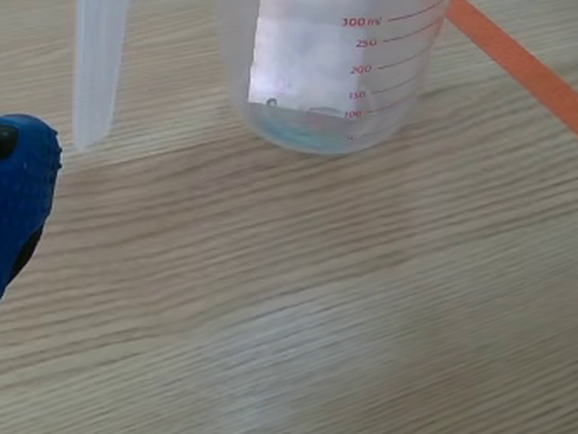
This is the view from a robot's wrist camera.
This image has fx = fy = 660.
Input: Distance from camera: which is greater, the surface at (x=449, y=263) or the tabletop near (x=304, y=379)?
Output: the surface at (x=449, y=263)
